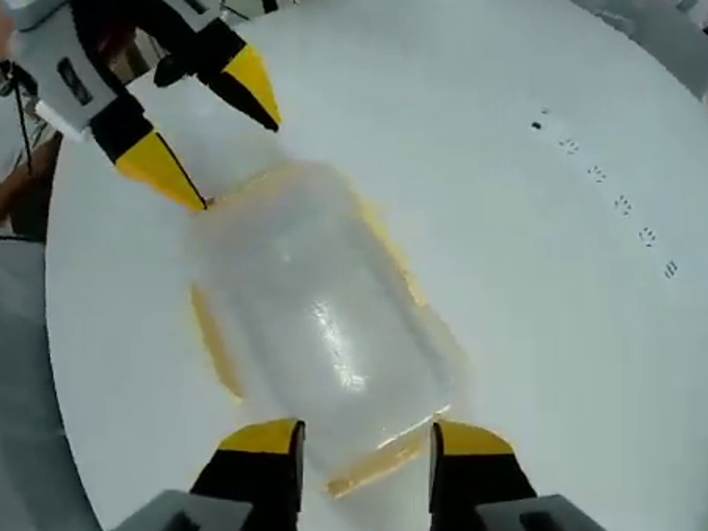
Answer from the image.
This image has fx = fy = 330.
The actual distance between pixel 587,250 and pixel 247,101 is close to 0.283 metres.
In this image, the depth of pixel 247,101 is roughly 0.151 metres.
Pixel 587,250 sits 0.237 metres from the camera.
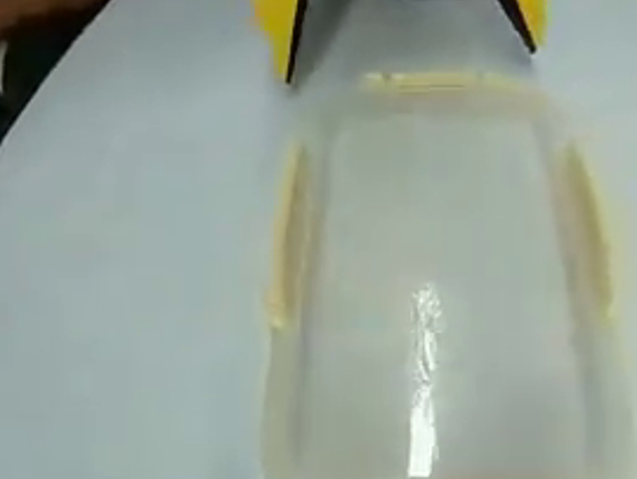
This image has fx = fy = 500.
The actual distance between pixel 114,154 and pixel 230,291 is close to 0.114 metres.
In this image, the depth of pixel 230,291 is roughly 0.181 metres.
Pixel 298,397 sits 0.152 metres from the camera.
